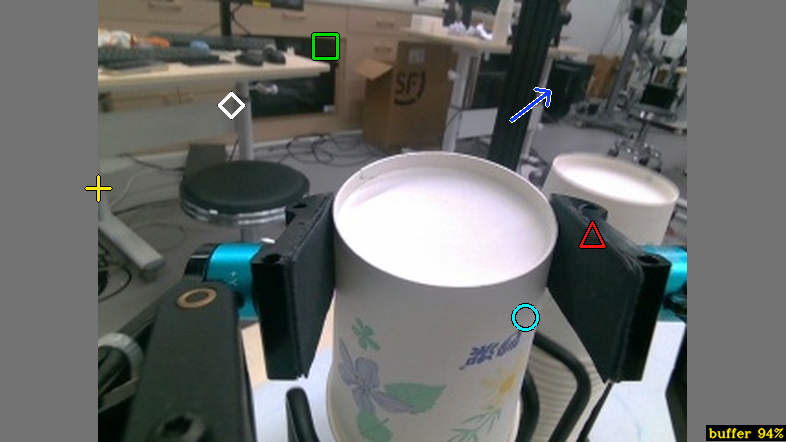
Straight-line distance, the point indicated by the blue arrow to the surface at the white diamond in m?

2.85

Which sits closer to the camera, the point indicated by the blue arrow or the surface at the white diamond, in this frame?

surface at the white diamond

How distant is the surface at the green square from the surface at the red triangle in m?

2.58

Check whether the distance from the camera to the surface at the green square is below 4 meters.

yes

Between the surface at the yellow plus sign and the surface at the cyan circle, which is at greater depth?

surface at the yellow plus sign

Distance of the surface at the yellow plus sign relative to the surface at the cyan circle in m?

1.65

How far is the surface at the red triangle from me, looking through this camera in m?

0.08

